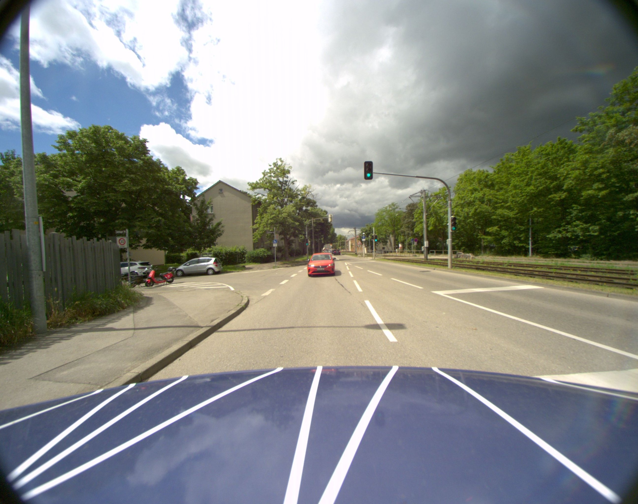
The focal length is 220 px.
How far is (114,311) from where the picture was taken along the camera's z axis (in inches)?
226

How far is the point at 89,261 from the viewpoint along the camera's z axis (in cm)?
568

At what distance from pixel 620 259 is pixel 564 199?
6.65 metres

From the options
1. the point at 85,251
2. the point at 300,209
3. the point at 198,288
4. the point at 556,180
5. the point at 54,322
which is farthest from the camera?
the point at 300,209

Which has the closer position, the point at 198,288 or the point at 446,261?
the point at 198,288

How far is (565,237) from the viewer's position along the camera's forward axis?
19.7m

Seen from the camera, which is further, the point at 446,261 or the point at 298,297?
the point at 446,261

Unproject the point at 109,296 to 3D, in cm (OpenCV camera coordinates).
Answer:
(-586, 117, 624)

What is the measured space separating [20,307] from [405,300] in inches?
347

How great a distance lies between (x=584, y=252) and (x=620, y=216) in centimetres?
401

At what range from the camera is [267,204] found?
88.4ft

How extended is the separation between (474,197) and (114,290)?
35.7 metres

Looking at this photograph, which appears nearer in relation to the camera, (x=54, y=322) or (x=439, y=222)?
(x=54, y=322)

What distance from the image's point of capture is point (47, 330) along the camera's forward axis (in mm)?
4437

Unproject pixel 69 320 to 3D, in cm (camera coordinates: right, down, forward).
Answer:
(-540, 141, 482)

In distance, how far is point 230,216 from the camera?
33.0m

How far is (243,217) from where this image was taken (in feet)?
107

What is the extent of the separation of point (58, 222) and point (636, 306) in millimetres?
33464

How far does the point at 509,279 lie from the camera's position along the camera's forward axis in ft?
32.9

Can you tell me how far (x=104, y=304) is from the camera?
5.75 metres

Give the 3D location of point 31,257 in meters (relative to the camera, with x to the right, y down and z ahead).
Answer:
(-5.20, 0.05, 4.04)

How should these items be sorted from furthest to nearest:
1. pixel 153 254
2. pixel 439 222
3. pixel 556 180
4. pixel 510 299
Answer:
pixel 439 222, pixel 153 254, pixel 556 180, pixel 510 299

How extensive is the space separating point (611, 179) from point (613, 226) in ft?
11.2
